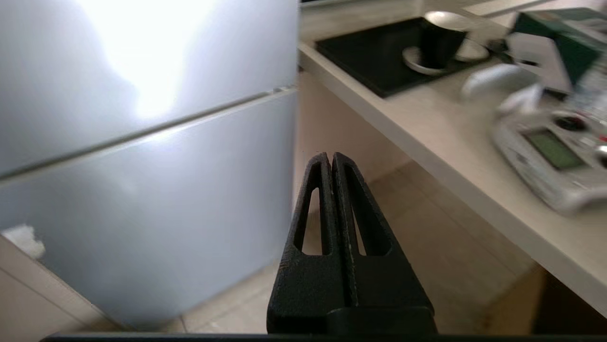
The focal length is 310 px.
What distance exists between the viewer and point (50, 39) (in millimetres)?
416

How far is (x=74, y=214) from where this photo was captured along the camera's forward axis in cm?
59.4

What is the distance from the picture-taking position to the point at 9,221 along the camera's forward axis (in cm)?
53.2

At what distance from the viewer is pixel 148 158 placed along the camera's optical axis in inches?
24.04

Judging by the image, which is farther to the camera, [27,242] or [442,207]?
[442,207]

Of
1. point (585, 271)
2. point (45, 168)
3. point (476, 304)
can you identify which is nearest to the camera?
point (585, 271)

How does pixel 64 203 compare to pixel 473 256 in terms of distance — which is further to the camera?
pixel 473 256

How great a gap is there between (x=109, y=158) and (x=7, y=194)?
0.517 feet

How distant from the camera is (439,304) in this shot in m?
1.230

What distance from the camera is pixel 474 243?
1.432 m

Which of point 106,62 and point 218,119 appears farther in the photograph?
point 218,119

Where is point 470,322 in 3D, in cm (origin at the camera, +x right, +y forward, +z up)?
(65.2, 119.1, -59.2)

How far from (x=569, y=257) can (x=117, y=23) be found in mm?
696

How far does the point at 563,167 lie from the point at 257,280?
108.4cm

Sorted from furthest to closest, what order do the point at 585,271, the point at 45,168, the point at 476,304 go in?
the point at 476,304, the point at 45,168, the point at 585,271

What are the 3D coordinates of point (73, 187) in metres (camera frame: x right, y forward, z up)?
(-0.428, 0.558, -0.028)

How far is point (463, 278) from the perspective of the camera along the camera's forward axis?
4.315ft

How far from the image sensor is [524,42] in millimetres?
655

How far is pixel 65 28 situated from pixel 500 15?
3.938ft

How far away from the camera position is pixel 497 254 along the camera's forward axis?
140.2cm

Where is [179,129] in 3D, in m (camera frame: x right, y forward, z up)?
(-0.253, 0.611, 0.085)

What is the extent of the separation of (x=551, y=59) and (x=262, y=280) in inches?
44.96

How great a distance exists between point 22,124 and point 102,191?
177 millimetres
